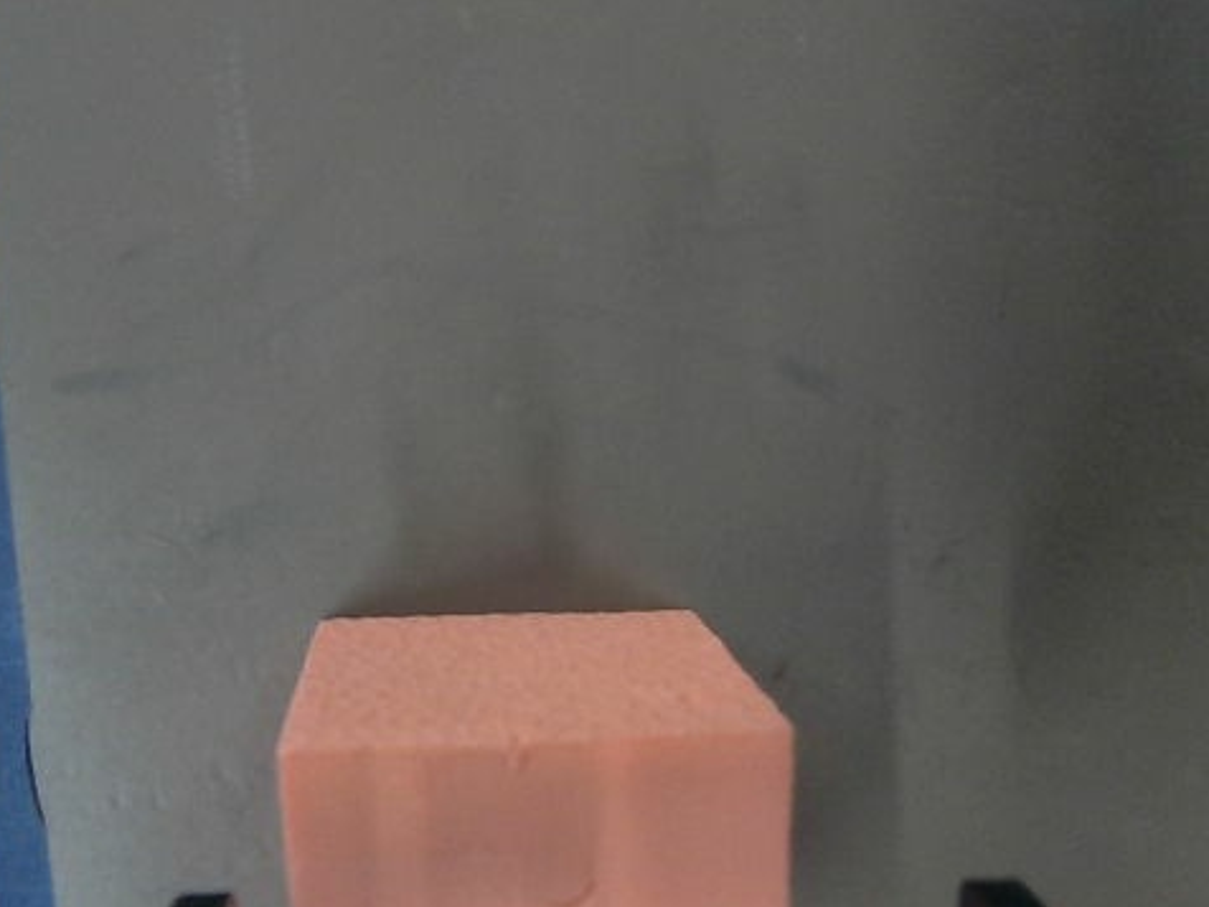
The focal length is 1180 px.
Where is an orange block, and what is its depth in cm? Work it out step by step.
Pixel: (539, 804)
Endpoints: (288, 853), (788, 853)
Size in the image = 788 - 288 = 500 px
True size ≈ 5.6 cm
Depth = focal length × true size / size in the image = 1180 × 5.6 / 500 = 13.2 cm
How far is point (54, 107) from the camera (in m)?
0.177
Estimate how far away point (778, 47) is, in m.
0.181
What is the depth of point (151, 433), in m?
0.183
